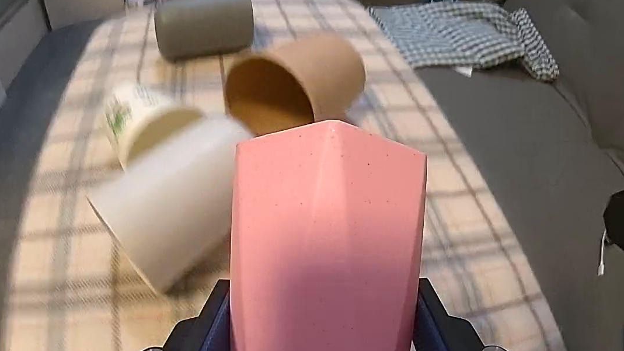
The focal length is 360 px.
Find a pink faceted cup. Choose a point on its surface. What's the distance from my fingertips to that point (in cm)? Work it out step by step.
Where the fingertips would meet: pixel (321, 290), depth ≈ 13.1 cm
Pink faceted cup: pixel (326, 287), depth ≈ 8.6 cm
Ahead = object depth - fingertip depth = 8.6 - 13.1 = -4.5 cm
Right of the fingertips ≈ 0.1 cm
Down from the fingertips ≈ -1.3 cm
Straight-line distance = sqrt(ahead^2 + right^2 + down^2) = sqrt((-4.5)^2 + 0.1^2 + (-1.3)^2) = 4.7 cm
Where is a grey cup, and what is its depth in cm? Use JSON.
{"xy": [203, 28], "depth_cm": 32.5}
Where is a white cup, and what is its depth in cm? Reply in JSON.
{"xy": [165, 193], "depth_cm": 17.6}
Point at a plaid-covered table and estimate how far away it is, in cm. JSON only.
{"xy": [475, 240], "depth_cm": 25.8}
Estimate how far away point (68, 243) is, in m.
0.214
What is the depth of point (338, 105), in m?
0.260
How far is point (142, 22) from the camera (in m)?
0.412
